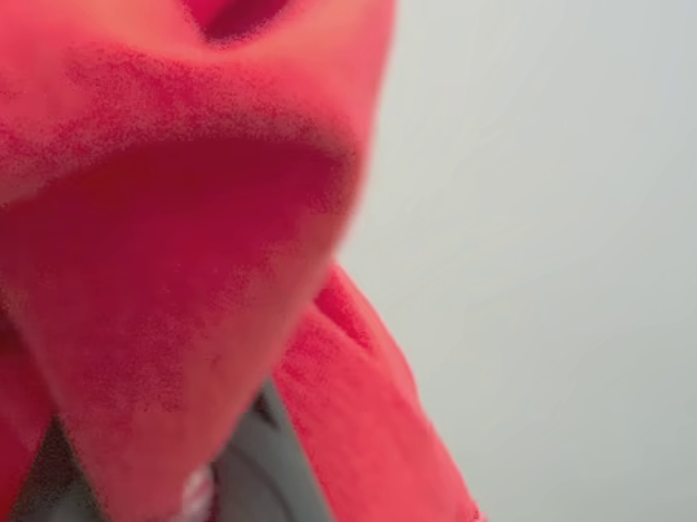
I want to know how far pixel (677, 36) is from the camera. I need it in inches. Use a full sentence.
The camera sees pixel (677, 36) at a depth of 21 in.
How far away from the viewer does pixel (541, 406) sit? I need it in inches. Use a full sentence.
The estimated depth of pixel (541, 406) from the camera is 26 in.
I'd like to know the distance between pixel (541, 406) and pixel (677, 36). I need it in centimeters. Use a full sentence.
As the crow flies, pixel (541, 406) to pixel (677, 36) is 29 cm.
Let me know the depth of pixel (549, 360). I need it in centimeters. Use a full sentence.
Measured from the camera, pixel (549, 360) is 64 cm away.
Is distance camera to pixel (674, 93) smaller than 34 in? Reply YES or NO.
YES
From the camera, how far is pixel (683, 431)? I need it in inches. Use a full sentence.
Pixel (683, 431) lies at roughly 25 in from the camera.
